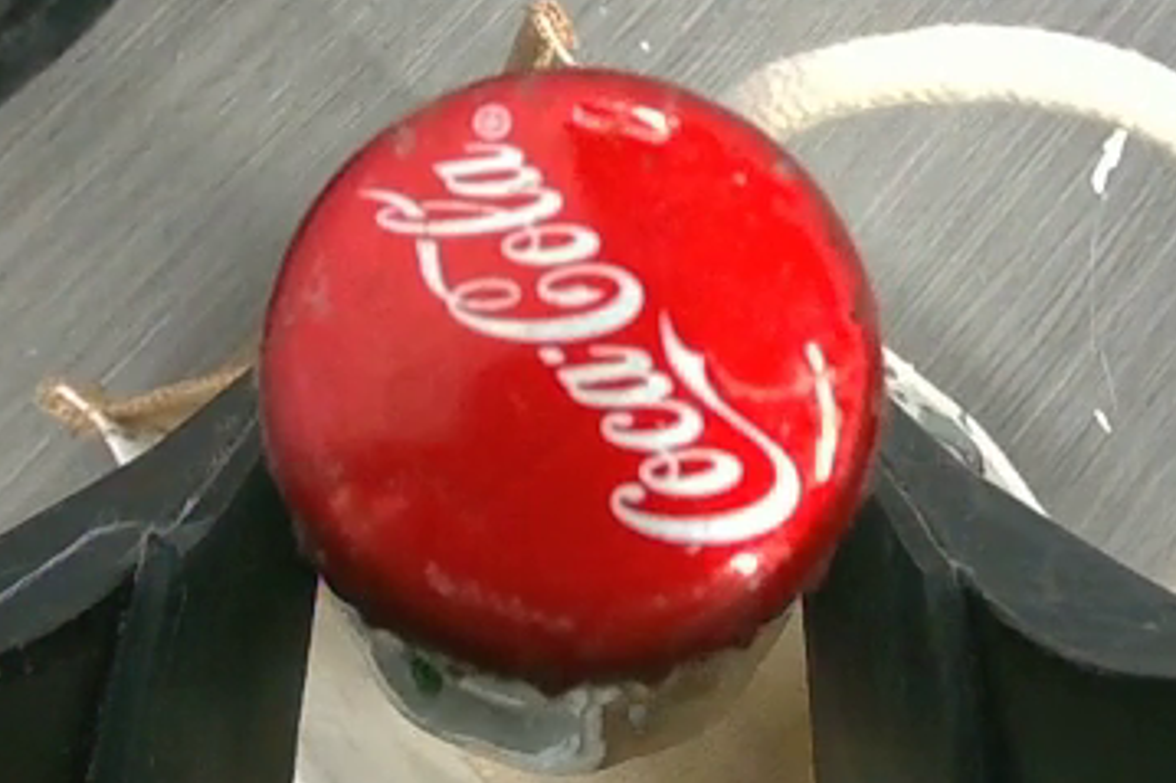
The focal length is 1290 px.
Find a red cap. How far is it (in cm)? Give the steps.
Location: (568, 345)
Edge pixels: (264, 413), (876, 341)
Size in pixels = √((876 − 264)² + (413 − 341)²) = 616 px
Real size ≈ 4.9 cm
Depth = focal length × real size / size in pixels = 1290 × 4.9 / 616 = 10.3 cm
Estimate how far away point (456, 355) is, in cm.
9.6
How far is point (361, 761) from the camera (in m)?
0.26
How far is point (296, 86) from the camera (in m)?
0.39
